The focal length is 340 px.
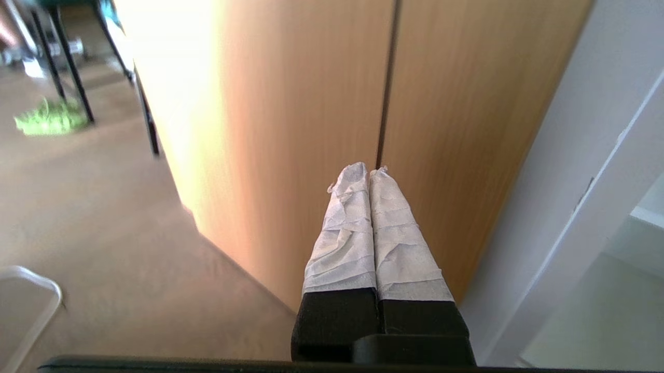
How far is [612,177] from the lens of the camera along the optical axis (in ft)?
1.313

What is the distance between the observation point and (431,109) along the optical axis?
1.206 ft

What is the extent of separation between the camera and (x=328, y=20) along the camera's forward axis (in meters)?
0.405

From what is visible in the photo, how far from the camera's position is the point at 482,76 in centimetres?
31.6

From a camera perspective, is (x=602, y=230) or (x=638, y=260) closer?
(x=602, y=230)

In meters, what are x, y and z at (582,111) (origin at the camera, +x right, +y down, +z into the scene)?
(0.284, -0.092, 0.377)

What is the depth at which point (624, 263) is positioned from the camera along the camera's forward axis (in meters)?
0.890

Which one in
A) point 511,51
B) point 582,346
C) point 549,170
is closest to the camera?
point 511,51

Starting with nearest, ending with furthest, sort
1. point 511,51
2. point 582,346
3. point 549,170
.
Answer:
point 511,51
point 549,170
point 582,346

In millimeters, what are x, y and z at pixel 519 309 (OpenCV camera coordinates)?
(335, 210, 599)

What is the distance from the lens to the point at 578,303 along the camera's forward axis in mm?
817

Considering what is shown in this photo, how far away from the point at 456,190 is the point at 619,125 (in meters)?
0.186

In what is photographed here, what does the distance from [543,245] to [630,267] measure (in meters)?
0.622

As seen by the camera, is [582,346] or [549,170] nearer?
[549,170]

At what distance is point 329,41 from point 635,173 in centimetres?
39.4

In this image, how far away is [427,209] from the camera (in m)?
0.445

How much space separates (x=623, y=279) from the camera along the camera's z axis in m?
0.858

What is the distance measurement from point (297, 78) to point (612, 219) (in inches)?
18.09

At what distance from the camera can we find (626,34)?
323 millimetres

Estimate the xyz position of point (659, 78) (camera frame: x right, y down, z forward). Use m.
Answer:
(0.324, -0.113, 0.330)

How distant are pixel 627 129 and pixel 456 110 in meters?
0.196

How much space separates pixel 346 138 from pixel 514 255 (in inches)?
12.99
